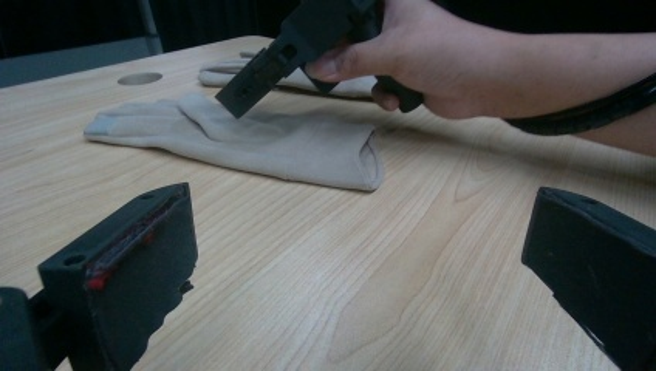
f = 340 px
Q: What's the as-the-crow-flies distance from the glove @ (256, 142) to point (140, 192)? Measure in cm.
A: 8.8cm.
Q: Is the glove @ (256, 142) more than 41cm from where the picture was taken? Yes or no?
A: No.
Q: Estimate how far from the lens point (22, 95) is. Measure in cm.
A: 35.7cm.
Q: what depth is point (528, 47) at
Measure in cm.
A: 20.4cm.
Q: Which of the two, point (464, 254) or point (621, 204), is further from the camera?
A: Point (621, 204).
